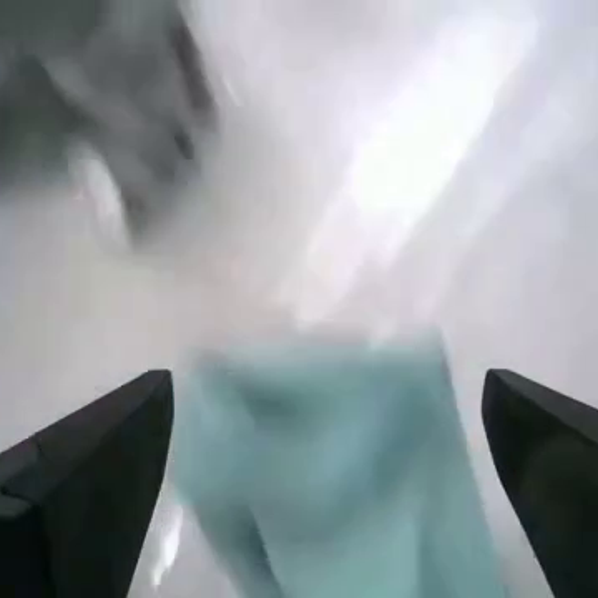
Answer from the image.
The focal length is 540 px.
Right now, the teal cloth at x=323, y=467 is two hundred fourteen millimetres from the gripper tips.
